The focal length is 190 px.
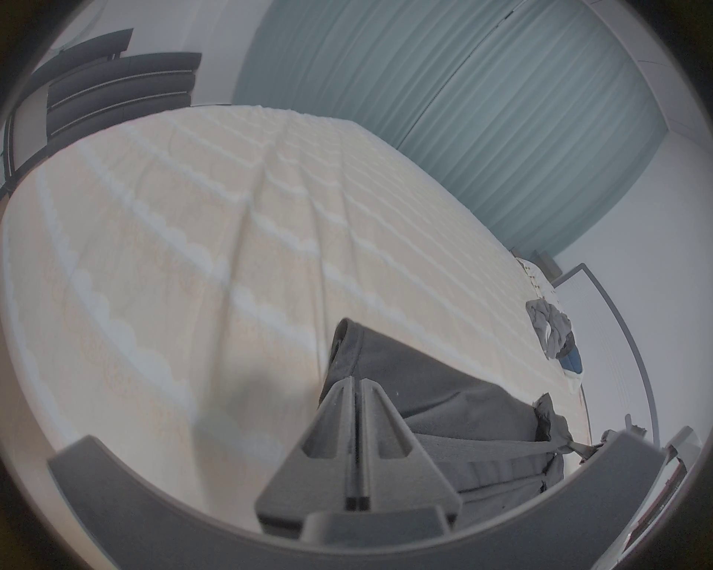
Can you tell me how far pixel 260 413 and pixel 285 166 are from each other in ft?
0.972

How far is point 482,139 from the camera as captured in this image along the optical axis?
1013mm

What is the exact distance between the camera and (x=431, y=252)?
1.076 ft

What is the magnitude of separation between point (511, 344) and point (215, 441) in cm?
46.7

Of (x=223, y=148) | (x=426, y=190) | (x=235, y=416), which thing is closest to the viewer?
(x=235, y=416)

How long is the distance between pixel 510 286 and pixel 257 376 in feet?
2.496

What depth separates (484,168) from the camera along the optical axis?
3.742 feet

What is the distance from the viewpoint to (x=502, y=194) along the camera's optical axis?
1.212 m

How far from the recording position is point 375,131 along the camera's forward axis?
1202 mm

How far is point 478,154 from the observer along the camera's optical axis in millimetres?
1097

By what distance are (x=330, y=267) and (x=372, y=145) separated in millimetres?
761

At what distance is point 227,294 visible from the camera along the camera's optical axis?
0.118 metres

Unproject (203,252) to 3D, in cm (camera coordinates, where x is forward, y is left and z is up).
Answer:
(12.3, 11.5, 2.5)

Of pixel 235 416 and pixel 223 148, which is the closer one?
pixel 235 416

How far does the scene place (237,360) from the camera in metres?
0.102

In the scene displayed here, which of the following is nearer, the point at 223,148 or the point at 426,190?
the point at 223,148

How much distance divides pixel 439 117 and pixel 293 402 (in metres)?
1.680

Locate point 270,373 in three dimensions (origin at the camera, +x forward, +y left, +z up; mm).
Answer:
(108, 53, -55)

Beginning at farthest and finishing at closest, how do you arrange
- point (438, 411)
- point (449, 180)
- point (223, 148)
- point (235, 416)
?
point (449, 180) → point (223, 148) → point (438, 411) → point (235, 416)

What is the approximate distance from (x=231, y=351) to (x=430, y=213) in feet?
1.700

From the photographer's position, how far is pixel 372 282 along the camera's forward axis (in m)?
0.203

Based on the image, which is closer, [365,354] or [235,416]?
[235,416]

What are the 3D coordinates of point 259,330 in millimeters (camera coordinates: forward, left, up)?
(119, 64, -30)
